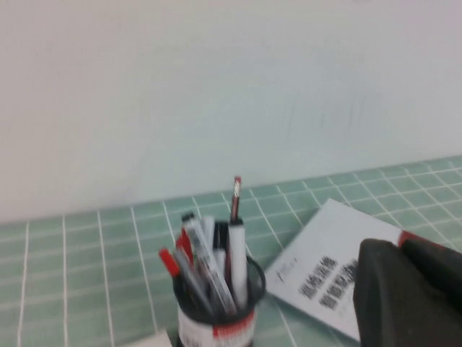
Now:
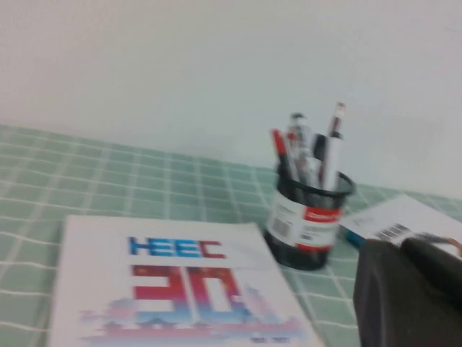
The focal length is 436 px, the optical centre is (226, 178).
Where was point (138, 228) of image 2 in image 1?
out of view
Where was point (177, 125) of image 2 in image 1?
[62, 190]
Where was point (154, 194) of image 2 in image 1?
[50, 306]
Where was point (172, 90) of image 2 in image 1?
[41, 157]
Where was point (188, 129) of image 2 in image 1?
[76, 190]
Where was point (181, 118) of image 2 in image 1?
[64, 182]
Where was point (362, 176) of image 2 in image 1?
[285, 178]
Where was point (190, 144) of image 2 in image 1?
[86, 203]
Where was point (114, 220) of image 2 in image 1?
out of view
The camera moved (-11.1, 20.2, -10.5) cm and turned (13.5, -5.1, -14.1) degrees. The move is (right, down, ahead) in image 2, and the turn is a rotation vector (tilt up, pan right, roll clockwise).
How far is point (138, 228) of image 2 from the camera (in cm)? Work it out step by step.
Same point in image 1: out of view, so can't triangulate
Estimated depth ≈ 48.4 cm
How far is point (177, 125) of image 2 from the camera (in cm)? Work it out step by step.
Same point in image 1: (62, 190)
Lens distortion: small
With the camera's turn undone = (62, 190) rotated by (-13.5, 5.1, 14.1) degrees = (91, 256)
Parallax in y = 256 - 125 = 131 px
Pixels from centre = 256 - 178 = 78 px
Depth = (focal length · move down - pixels from centre · move ahead) / parallax = (436 · 20.2 - 78 · (-10.5)) / 131 = (8807.2 - (-819)) / 131 = 9626.2 / 131 = 73.5 cm
